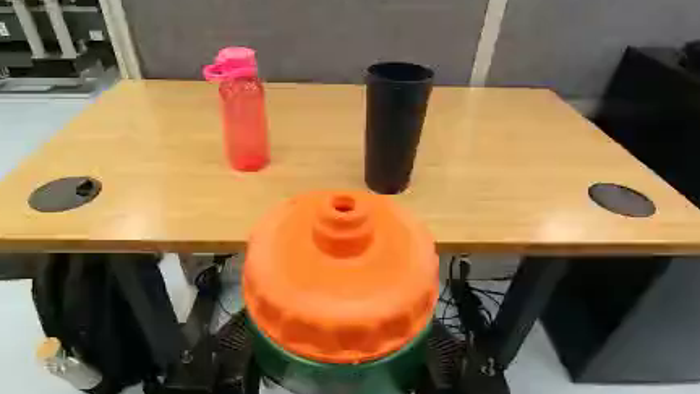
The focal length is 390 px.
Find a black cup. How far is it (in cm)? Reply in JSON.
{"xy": [396, 86], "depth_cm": 47.4}
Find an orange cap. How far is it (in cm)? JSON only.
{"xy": [342, 266], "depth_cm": 12.0}
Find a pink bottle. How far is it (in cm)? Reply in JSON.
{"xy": [242, 91], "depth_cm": 53.0}
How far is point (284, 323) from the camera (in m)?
0.116
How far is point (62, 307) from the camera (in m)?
0.859
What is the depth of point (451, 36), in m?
0.914
